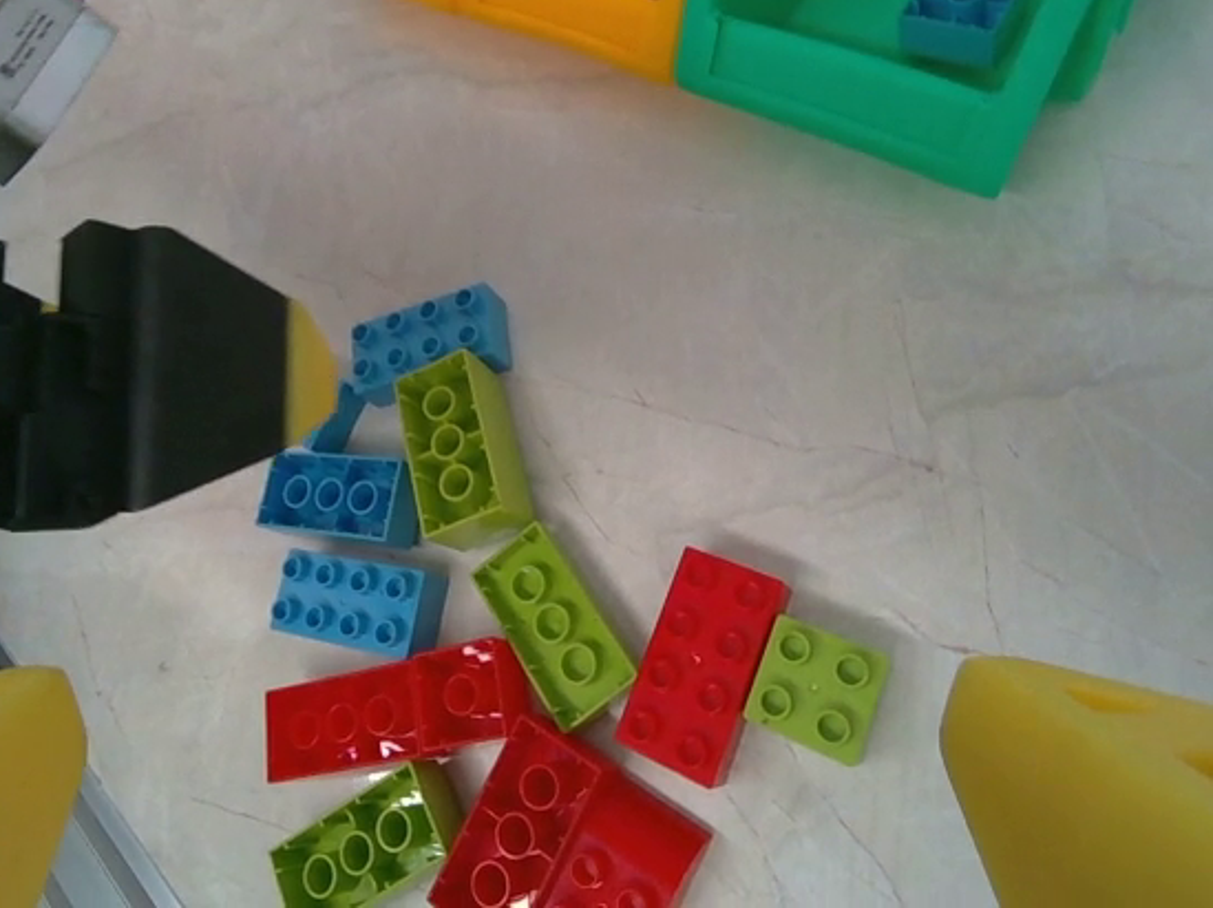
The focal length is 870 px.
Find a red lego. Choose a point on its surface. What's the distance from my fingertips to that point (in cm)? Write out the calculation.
Where the fingertips would meet: at (509, 708), depth ≈ 9.3 cm
Red lego: at (690, 692), depth ≈ 25.8 cm
Ahead = object depth - fingertip depth = 25.8 - 9.3 = 16.5 cm
Right of the fingertips ≈ 5.7 cm
Down from the fingertips ≈ 5.8 cm
Total distance = √(ahead² + right² + down²) = √(16.5² + 5.7² + 5.8²) = 18.4 cm
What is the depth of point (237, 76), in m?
0.498
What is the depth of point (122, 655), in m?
0.386
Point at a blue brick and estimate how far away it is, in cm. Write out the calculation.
Pixel: (409, 339)
Edges: (355, 367), (507, 322)
Size in pixels = √((507 - 355)² + (367 - 322)²) = 159 px
True size ≈ 6.6 cm
Distance from the camera = focal length · true size / size in pixels = 870 · 6.6 / 159 = 36.1 cm
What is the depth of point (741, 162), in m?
0.333
